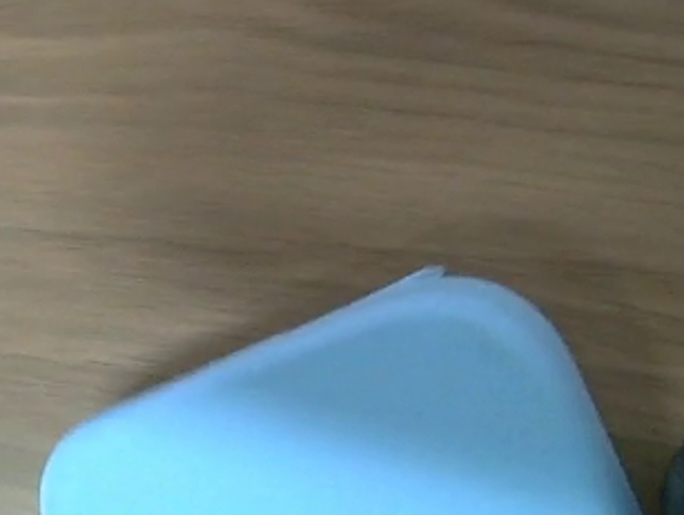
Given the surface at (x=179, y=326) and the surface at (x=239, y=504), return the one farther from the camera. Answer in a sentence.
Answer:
That would be the surface at (x=179, y=326).
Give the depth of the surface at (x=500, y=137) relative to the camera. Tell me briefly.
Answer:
10 cm.
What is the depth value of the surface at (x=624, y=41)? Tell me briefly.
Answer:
Roughly 10 cm.
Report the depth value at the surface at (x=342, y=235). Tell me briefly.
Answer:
Depth: 11 cm.
